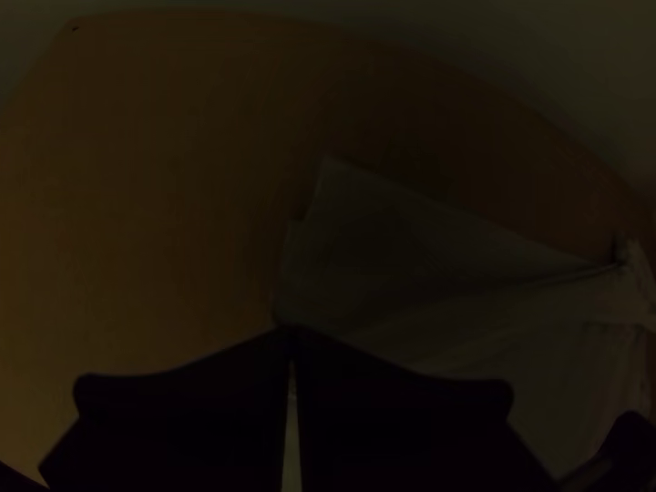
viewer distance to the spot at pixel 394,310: 0.163 m
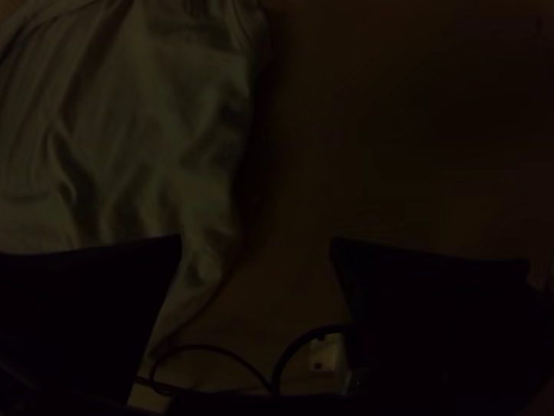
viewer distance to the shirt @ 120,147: 0.193 m
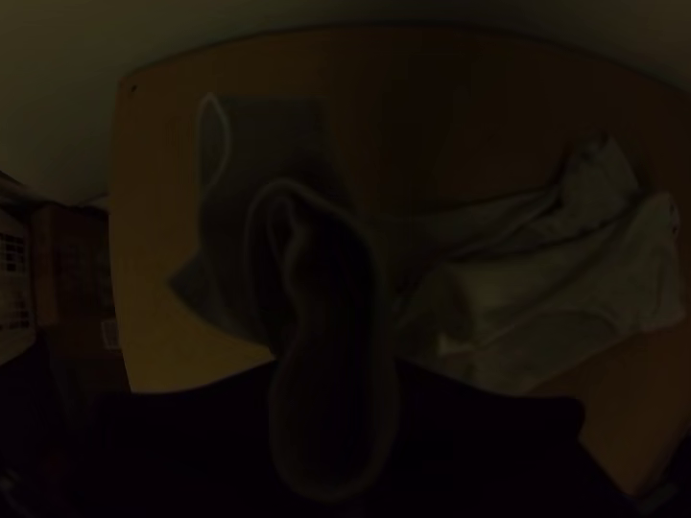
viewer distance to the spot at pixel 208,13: 0.252 m
